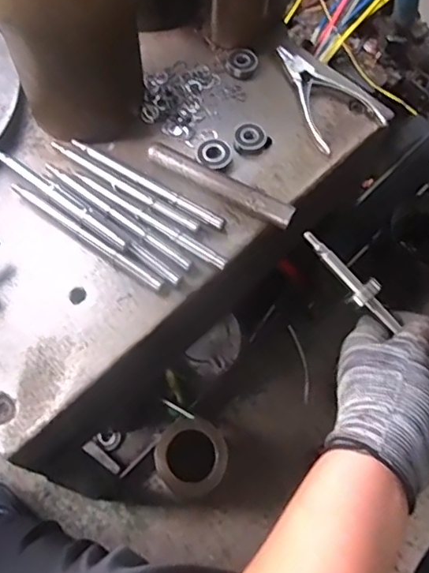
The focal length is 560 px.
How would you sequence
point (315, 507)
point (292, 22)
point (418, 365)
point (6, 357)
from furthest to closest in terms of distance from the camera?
point (292, 22) > point (6, 357) > point (418, 365) > point (315, 507)

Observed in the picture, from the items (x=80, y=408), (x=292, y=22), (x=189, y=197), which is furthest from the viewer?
(x=80, y=408)

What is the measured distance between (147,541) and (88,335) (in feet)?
1.491

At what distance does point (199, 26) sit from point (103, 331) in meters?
0.350

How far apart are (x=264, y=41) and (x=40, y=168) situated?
0.265 m

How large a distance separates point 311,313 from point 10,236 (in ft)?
1.727

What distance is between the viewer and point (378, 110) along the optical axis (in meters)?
0.526

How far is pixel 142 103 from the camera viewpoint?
520mm

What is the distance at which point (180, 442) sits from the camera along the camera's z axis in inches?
27.91

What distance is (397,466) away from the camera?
1.171 ft

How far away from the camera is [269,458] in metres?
0.854

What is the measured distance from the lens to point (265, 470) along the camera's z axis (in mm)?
846

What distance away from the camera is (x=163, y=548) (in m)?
0.784

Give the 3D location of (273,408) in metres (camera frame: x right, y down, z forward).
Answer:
(0.087, 0.180, 0.866)

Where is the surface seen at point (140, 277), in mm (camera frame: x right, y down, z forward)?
(-60, -8, 453)

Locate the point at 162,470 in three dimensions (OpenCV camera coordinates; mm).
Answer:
(-64, 220, 696)

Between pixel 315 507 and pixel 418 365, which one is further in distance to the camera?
pixel 418 365

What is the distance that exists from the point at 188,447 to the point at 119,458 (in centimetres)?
14.8

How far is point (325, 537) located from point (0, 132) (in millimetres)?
413

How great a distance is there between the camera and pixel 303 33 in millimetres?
691

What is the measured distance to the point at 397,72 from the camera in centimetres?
67.5

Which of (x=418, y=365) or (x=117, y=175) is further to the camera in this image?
(x=117, y=175)

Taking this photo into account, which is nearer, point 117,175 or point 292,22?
point 117,175
